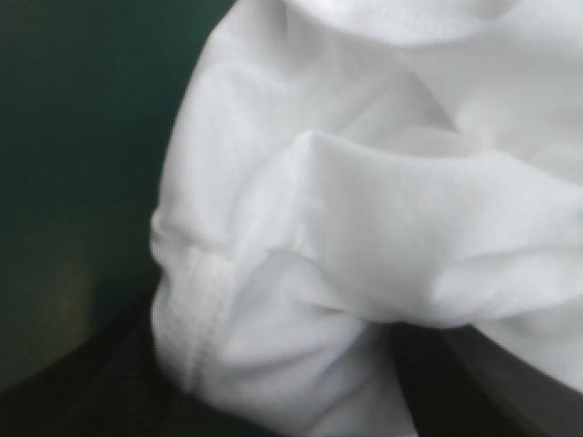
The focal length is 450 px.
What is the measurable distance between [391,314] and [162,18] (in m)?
0.093

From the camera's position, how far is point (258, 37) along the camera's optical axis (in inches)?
4.43

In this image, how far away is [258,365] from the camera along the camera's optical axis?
0.094m

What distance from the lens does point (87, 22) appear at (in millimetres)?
117

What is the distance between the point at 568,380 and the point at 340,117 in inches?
3.31

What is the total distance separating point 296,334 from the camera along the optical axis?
9.7 cm

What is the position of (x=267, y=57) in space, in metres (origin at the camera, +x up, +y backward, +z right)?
(0.034, -0.112, -0.005)

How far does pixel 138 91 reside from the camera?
11.8 centimetres

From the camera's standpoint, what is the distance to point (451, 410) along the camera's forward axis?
84mm

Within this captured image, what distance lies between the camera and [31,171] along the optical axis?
0.389 ft

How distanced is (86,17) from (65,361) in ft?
0.277

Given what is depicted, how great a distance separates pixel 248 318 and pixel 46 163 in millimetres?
68

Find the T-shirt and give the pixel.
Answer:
(383, 209)

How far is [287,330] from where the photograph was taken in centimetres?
9.7

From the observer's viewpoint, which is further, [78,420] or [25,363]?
[25,363]

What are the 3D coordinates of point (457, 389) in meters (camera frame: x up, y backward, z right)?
(-0.034, -0.081, 0.030)

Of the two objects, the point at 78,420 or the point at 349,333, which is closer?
the point at 78,420
